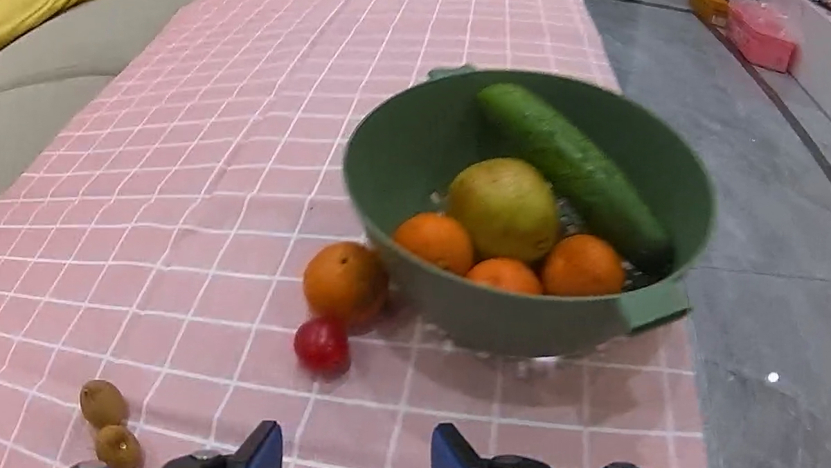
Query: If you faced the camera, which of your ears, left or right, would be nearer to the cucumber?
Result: Left
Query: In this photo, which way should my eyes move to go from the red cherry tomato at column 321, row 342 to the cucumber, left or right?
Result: Right
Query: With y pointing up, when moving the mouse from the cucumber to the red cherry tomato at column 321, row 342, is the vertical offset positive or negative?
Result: Negative
